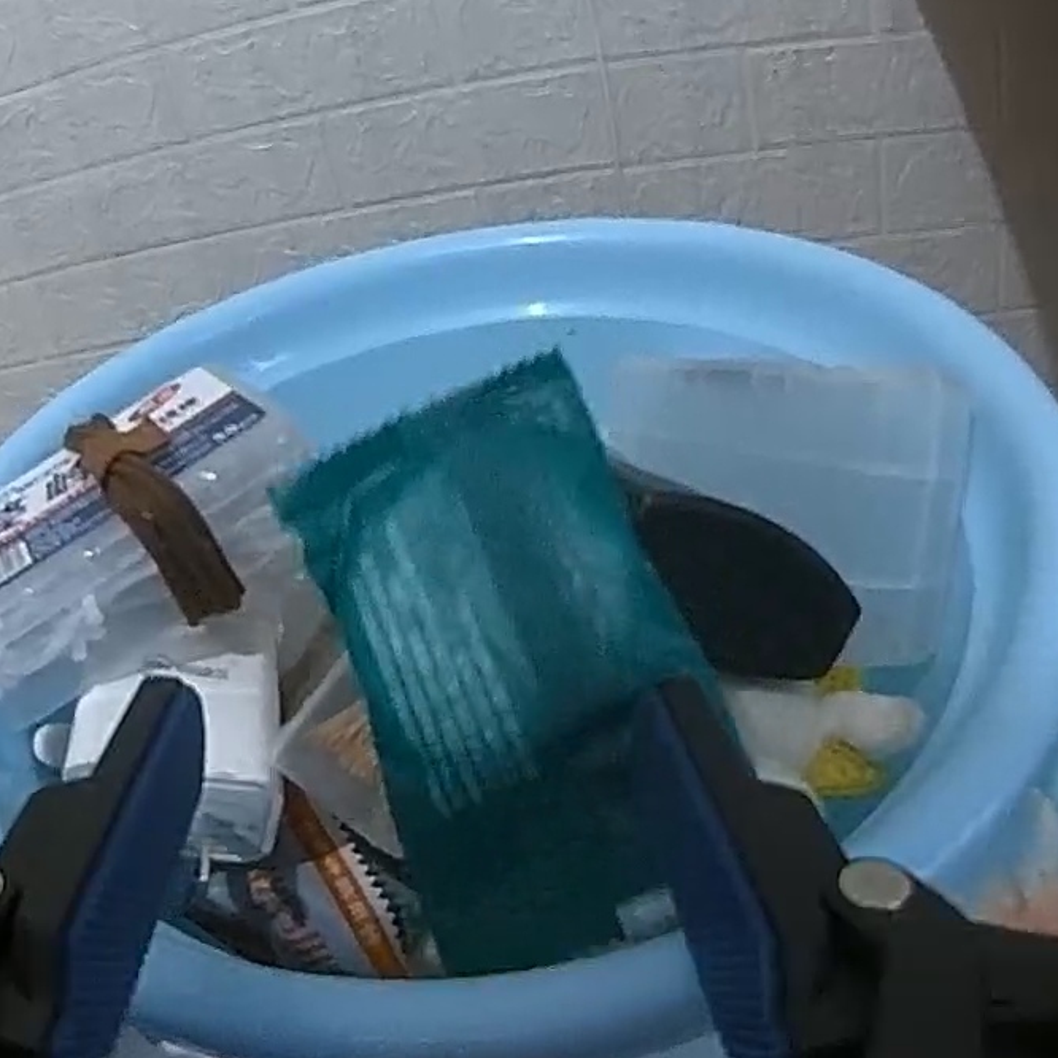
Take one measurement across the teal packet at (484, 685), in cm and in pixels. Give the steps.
Physical size ~ 4.6 cm
Opposite edges: (373, 726), (679, 615)
Size in pixels = sqrt((679 - 373)**2 + (726 - 615)**2) = 326 px
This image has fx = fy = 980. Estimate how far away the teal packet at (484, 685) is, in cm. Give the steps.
Distance = focal length * physical size / size in pixels = 980 * 4.6 / 326 = 13.8 cm
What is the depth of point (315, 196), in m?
0.696
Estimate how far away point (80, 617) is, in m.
0.168
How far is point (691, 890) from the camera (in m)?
0.089
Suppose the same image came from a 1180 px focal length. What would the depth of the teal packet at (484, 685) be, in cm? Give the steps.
Distance = focal length * physical size / size in pixels = 1180 * 4.6 / 326 = 16.7 cm
